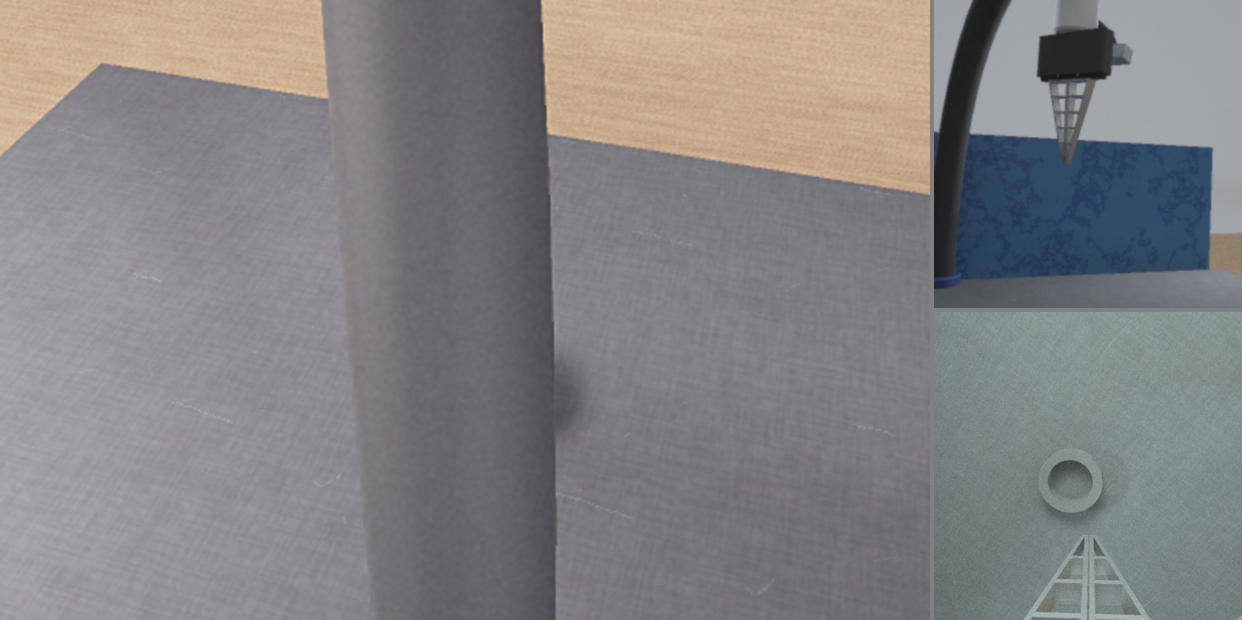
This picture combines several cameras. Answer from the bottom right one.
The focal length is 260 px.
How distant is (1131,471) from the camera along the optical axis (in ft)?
1.447

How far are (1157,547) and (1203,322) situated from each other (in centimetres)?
37.3

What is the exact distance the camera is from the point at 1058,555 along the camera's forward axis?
1.589ft

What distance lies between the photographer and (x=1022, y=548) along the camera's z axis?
1.594 feet

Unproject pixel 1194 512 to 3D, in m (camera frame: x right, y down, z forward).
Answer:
(0.186, 0.082, 0.450)

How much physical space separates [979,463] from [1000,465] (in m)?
0.037

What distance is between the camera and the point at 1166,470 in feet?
1.434

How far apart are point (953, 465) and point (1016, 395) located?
17.5 cm

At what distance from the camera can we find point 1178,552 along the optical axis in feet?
1.534

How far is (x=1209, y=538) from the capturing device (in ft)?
1.504

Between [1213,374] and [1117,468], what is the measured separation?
0.684ft

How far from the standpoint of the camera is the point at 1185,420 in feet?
1.371

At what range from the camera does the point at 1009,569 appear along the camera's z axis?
0.497 metres

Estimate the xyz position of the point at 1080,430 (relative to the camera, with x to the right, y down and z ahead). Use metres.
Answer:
(-0.012, -0.060, 0.431)

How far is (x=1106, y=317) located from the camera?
0.392 meters

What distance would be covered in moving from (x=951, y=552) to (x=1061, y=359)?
41.8 centimetres

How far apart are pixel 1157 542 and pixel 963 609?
1.371ft

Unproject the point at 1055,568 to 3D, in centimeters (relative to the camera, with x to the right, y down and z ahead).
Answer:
(-6.2, 19.8, 49.1)
